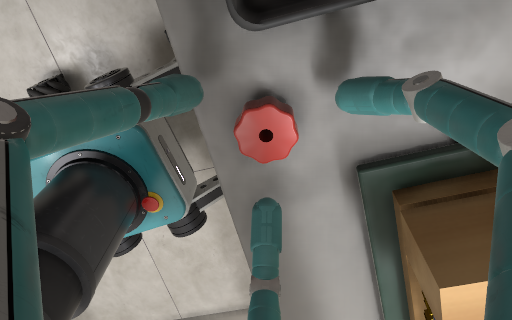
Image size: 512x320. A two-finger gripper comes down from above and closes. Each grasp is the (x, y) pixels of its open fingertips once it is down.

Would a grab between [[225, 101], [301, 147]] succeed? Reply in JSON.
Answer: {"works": true}

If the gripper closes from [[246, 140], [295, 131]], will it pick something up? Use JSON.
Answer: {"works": false, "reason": "too_narrow"}

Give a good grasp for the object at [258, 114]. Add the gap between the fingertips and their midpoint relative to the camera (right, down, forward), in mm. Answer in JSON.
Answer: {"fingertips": [[213, 120], [320, 124]], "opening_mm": 53, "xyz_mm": [5, -18, 189]}

